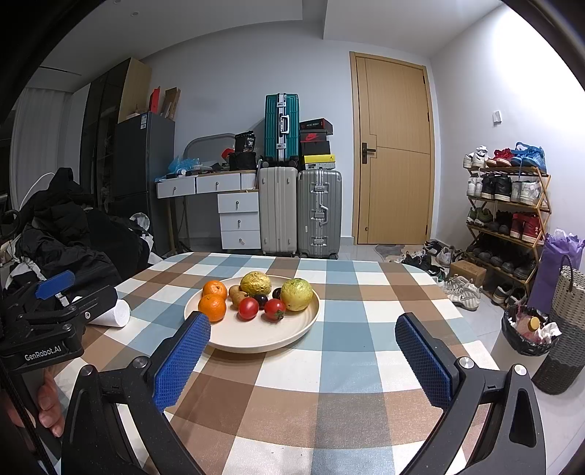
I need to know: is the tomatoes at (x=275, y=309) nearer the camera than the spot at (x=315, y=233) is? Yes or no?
yes
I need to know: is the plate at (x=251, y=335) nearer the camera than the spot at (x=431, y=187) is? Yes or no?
yes
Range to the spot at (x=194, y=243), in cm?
I'd say 225.6 cm.
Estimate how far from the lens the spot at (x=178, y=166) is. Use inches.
73.7 in.
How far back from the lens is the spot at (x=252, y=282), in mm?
It's about 361 mm away.
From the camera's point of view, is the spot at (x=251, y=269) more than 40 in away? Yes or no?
no
